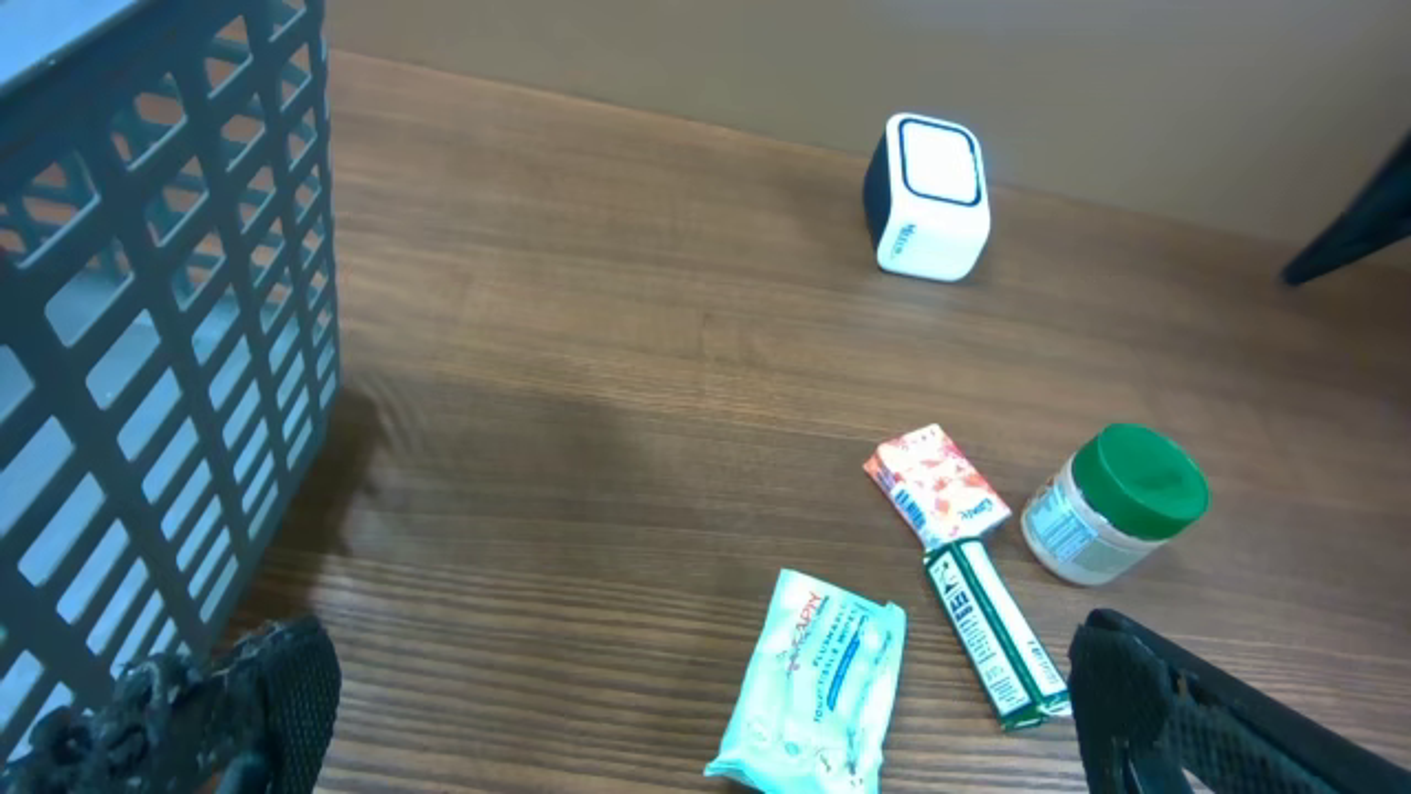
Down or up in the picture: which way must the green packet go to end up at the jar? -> up
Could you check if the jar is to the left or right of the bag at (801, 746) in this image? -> right
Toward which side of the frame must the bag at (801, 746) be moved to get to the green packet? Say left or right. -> right
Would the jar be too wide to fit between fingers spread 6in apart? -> no
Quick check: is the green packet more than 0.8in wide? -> yes
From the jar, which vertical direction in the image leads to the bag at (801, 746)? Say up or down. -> down
